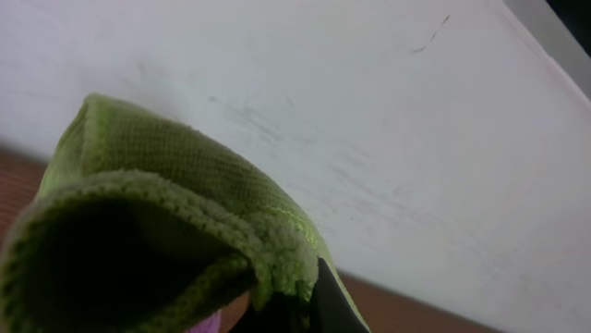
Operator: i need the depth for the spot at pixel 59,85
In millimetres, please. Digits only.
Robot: 285
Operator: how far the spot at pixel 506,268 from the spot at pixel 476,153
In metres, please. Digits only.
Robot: 0.279
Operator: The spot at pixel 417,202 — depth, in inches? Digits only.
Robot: 15.5
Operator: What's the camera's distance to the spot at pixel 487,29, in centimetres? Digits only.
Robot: 25.6
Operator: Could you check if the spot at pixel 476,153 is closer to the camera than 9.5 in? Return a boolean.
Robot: false
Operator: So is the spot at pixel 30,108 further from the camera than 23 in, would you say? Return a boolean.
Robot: false
